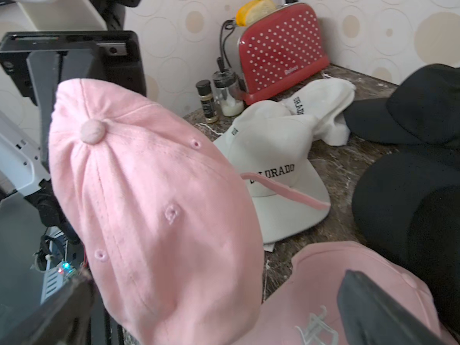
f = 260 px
<question>Sliding a ruler held flat across the picture from its top edge downward, which of the top button located at column 93, row 127 or the pink cap located at column 153, row 196 does the ruler reach first? Format: JSON</question>
<answer>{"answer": "the top button"}</answer>
<question>When handing tools across in bottom-to-top image order, which of the top button located at column 93, row 127 or the pink cap located at column 153, row 196 passes over first? Format: JSON</question>
<answer>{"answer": "the pink cap"}</answer>
